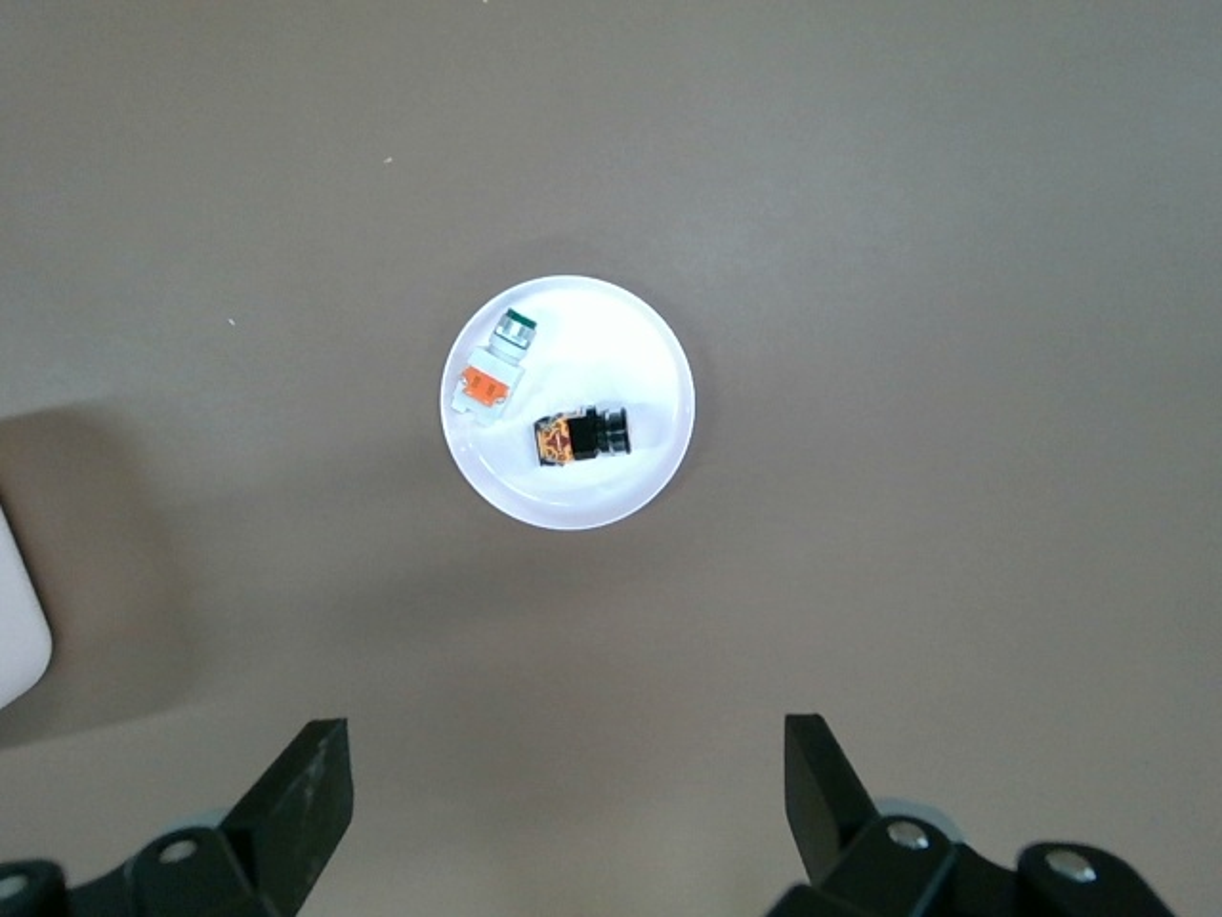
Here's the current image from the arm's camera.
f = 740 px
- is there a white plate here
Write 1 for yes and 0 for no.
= 1
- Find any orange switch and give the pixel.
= (579, 440)
